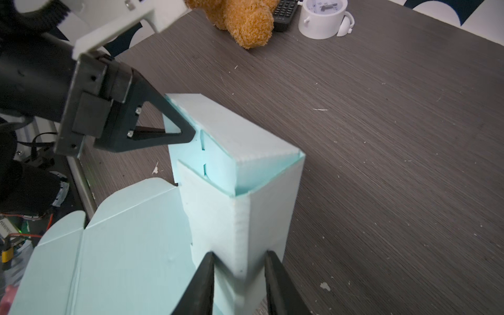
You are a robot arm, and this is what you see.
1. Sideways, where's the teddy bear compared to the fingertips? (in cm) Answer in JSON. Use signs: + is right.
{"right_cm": 1.1}
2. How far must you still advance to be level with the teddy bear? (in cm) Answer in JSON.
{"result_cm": 32.0}
